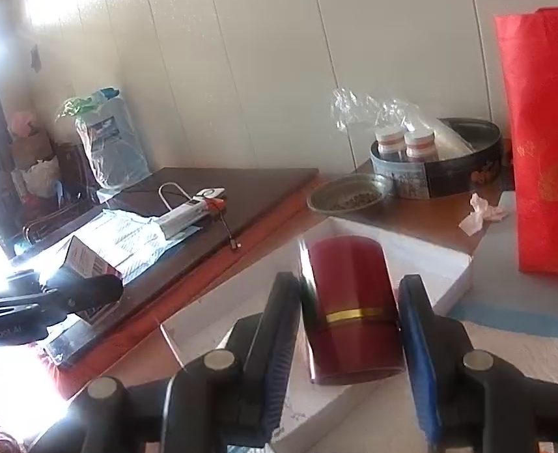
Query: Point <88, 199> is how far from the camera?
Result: 2386 millimeters
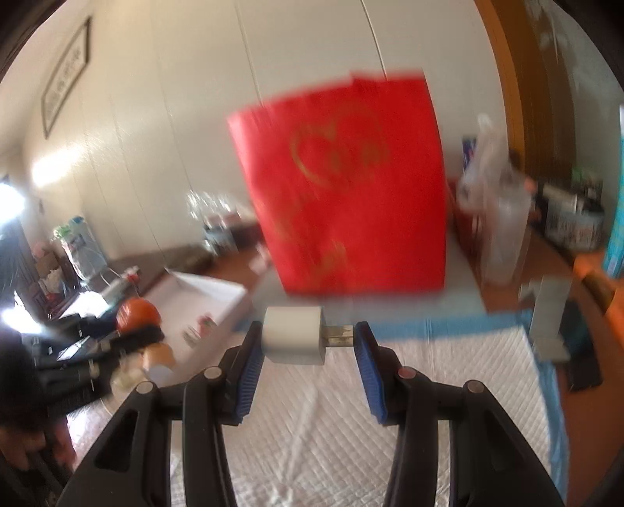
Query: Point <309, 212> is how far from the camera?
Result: 302 millimeters
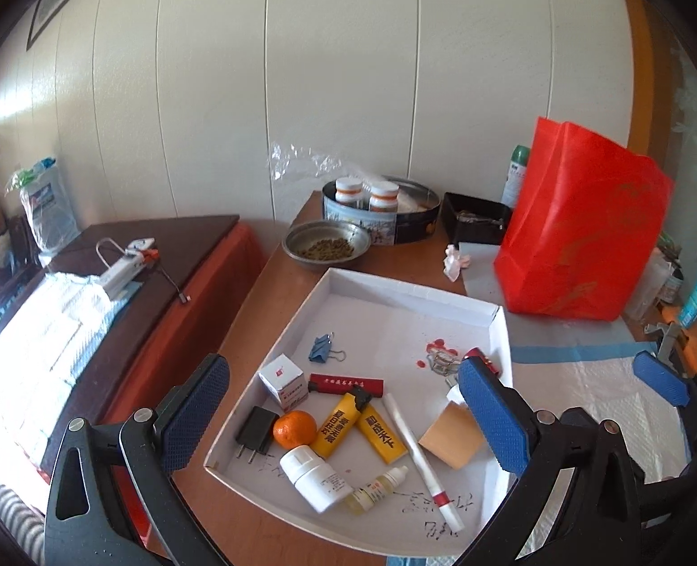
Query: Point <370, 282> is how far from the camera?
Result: 382 millimeters
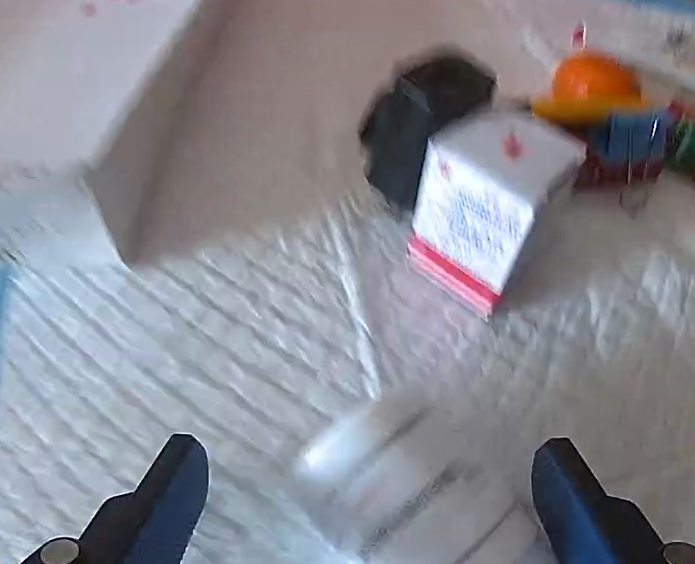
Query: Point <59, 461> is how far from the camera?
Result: 138 millimeters
